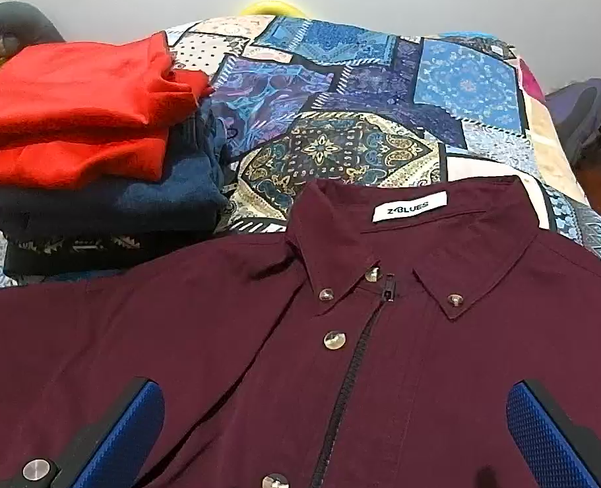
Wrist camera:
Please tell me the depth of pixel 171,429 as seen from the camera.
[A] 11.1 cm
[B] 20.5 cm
B
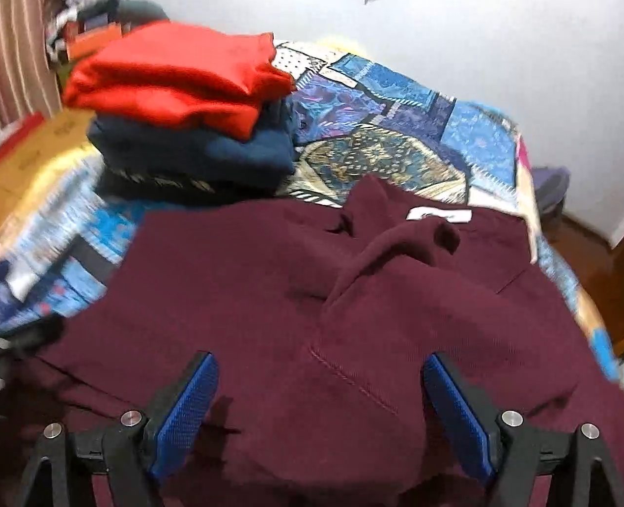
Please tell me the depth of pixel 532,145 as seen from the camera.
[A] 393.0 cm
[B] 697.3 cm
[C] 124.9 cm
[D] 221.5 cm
C
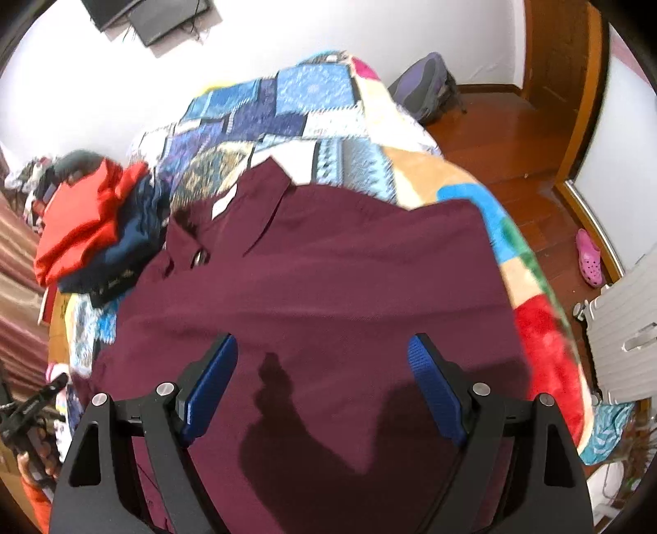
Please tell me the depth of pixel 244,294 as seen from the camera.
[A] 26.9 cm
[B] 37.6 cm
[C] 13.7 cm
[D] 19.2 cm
D
